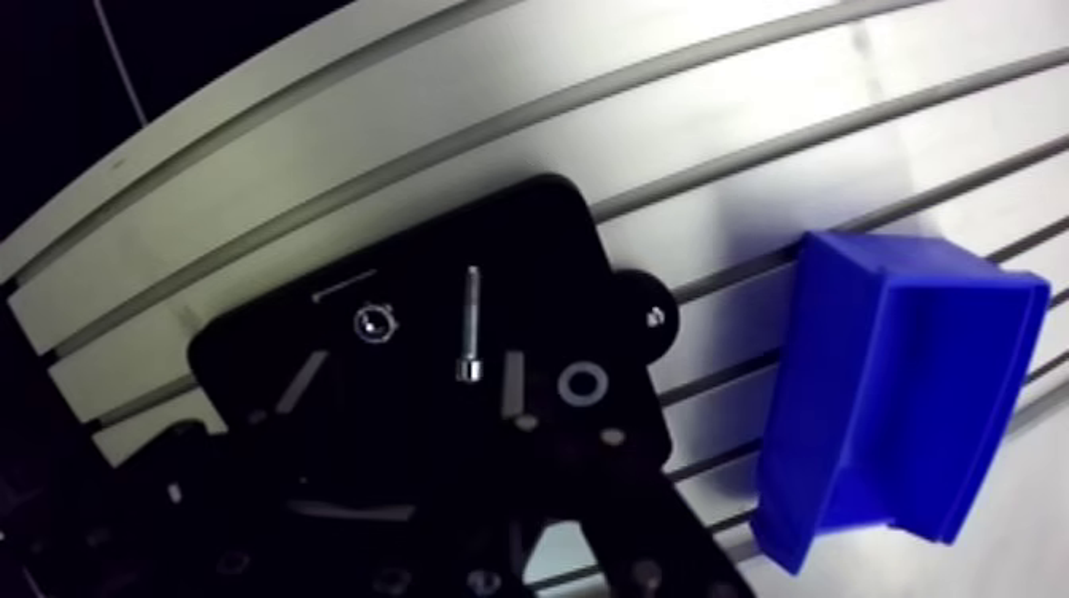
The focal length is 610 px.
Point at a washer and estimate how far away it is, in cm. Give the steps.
Pixel: (583, 382)
Opposite edges: (557, 384), (608, 384)
Span in the image = 608 - 557 = 51 px
Actual span ≈ 2.3 cm
Distance from the camera = focal length · actual span / span in the image = 610 · 2.3 / 51 = 27.5 cm
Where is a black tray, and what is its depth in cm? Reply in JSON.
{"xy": [543, 239], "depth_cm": 24.8}
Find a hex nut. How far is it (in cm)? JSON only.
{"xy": [371, 322], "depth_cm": 26.1}
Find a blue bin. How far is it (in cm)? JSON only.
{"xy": [891, 398], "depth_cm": 29.6}
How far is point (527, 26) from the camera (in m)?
0.225
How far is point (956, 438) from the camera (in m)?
0.249
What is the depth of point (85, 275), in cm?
26.1
